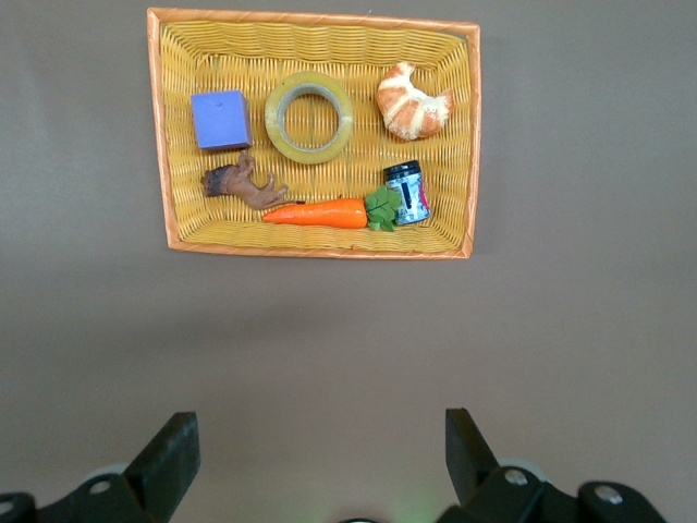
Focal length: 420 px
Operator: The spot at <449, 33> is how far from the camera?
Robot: 0.501 m.
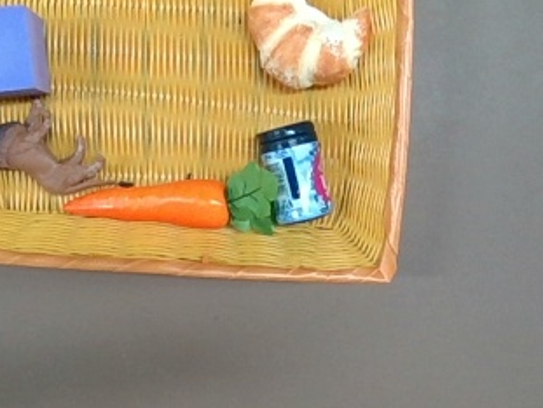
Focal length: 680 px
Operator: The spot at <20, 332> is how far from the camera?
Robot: 0.596 m.
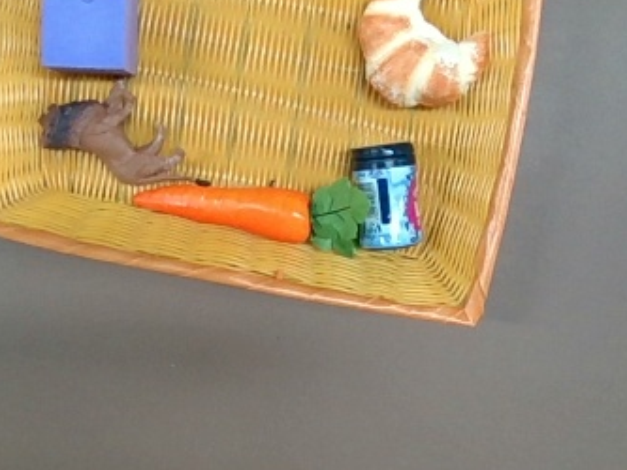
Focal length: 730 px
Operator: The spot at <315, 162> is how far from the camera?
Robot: 0.588 m.
